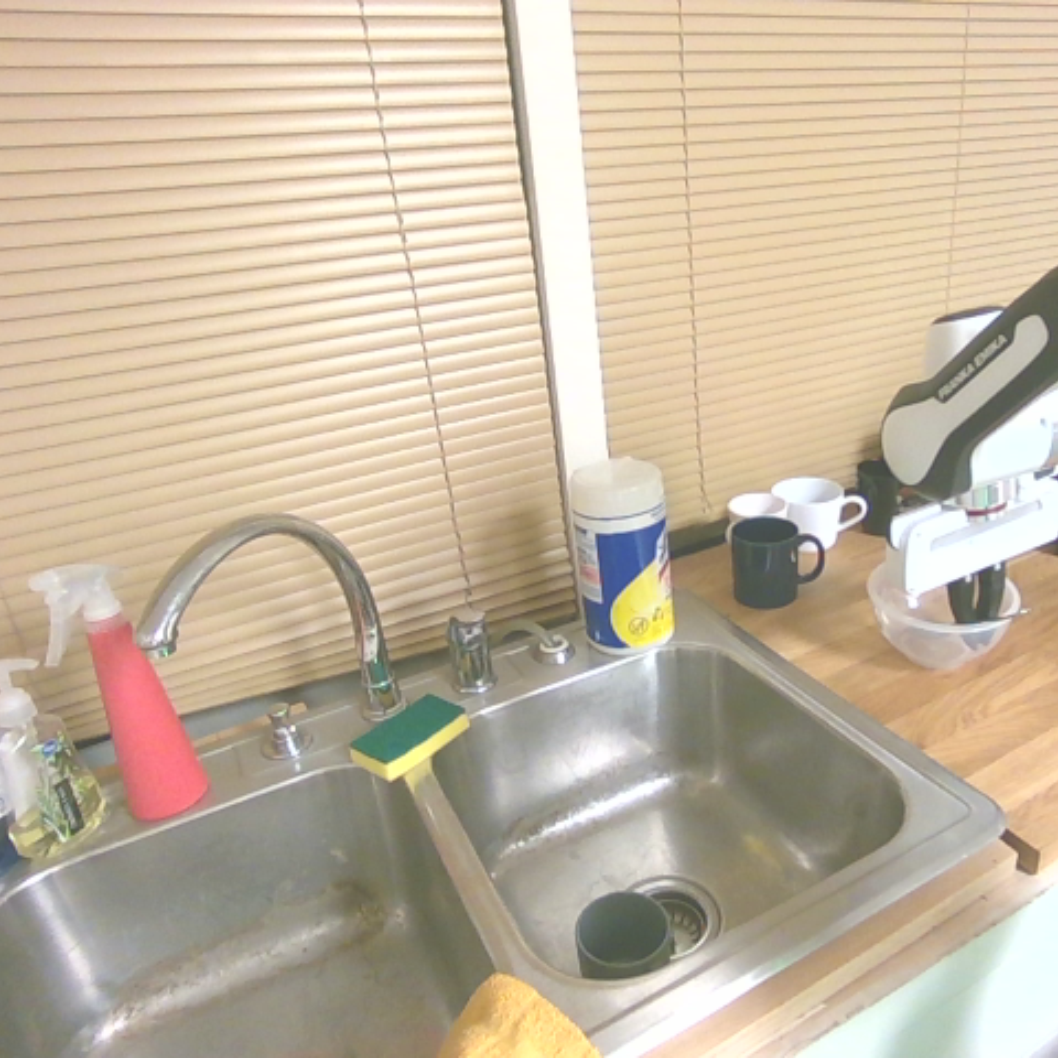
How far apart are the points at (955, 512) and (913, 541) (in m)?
0.052
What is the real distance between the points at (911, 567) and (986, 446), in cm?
18.8
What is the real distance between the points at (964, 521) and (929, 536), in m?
0.042
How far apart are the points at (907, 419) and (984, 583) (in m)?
0.281
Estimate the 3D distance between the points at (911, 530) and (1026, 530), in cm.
14.1
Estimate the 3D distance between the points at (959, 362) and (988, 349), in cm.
3.2
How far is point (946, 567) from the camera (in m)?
0.845
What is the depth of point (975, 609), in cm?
88.6
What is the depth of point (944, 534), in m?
0.835
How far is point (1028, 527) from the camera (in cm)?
87.1
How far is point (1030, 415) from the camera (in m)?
0.685
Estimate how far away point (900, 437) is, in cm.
70.3
